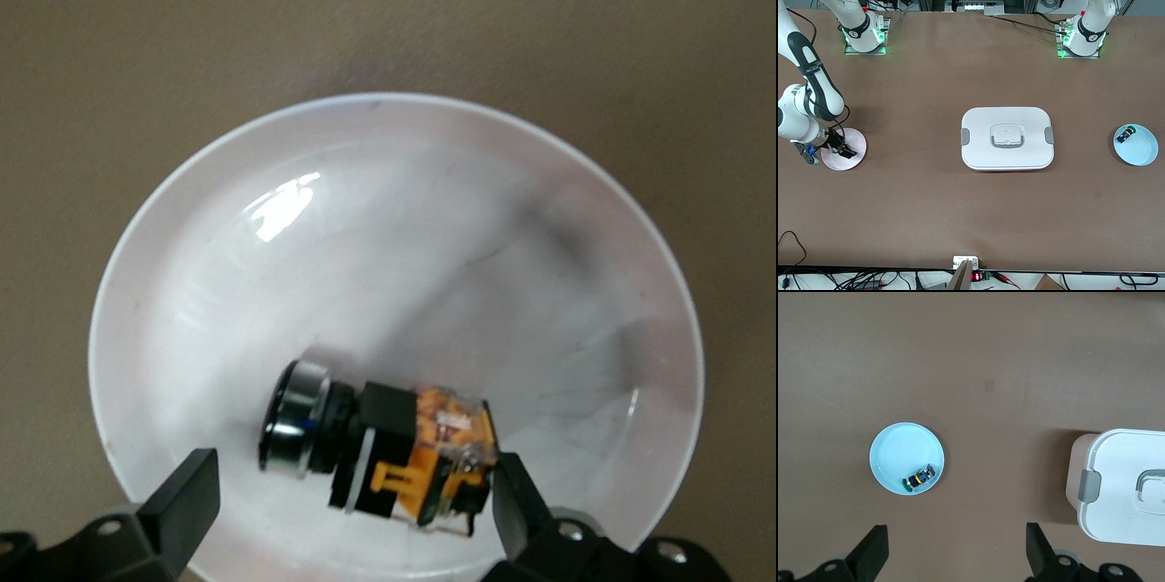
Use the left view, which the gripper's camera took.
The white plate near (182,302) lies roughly 8 cm from the fingertips.
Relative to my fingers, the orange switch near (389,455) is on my right.
